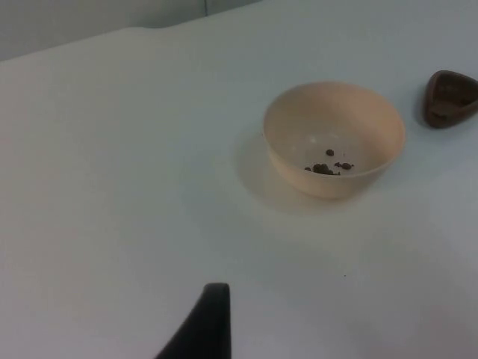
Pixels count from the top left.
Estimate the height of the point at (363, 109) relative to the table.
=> 5.0 cm
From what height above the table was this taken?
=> 39.1 cm
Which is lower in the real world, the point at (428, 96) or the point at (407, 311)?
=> The point at (407, 311)
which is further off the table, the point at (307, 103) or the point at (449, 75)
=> The point at (307, 103)
